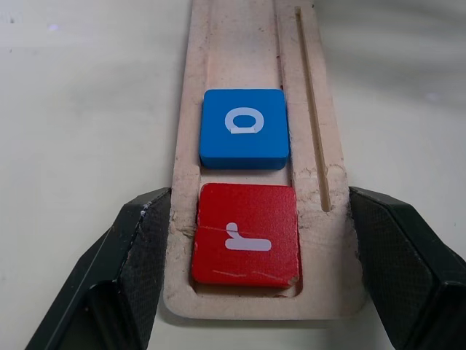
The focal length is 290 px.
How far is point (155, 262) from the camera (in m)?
0.080
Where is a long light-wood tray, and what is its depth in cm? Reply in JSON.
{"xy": [248, 44], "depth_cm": 13.0}
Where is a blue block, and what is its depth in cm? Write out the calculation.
Pixel: (245, 124)
Opposite edges: (201, 128), (287, 129)
Size in pixels = √((287 - 201)² + (129 - 128)²) = 86 px
True size ≈ 3.1 cm
Distance from the camera = focal length · true size / size in pixels = 290 · 3.1 / 86 = 10.5 cm
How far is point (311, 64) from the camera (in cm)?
12.0
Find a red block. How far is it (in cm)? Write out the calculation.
Pixel: (246, 233)
Opposite edges: (196, 233), (297, 237)
Size in pixels = √((297 - 196)² + (237 - 233)²) = 101 px
True size ≈ 3.1 cm
Distance from the camera = focal length · true size / size in pixels = 290 · 3.1 / 101 = 8.9 cm
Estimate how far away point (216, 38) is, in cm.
13.2
